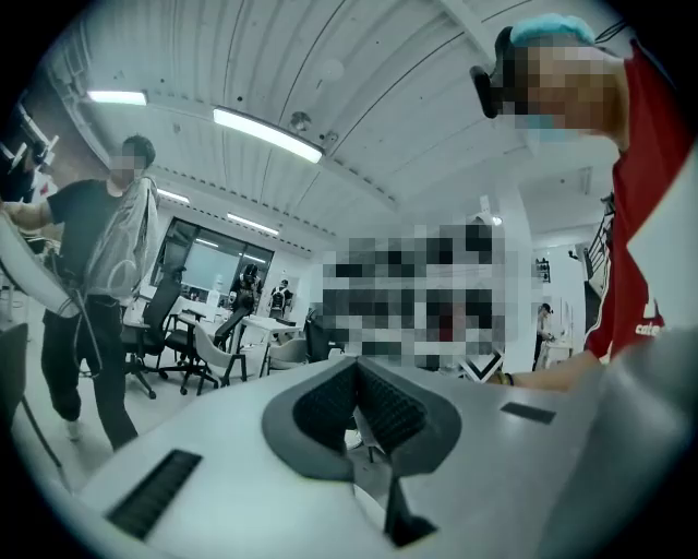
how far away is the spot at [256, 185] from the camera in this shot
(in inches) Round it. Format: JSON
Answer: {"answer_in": 97}
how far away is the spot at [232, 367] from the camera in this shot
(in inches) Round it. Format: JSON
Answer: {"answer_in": 43}
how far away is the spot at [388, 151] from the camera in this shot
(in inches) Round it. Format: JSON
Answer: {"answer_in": 62}
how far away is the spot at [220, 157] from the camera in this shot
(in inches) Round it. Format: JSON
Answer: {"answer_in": 71}
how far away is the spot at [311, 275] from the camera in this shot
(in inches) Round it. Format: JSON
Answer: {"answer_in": 196}
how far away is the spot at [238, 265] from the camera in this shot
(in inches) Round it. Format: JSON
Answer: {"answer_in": 172}
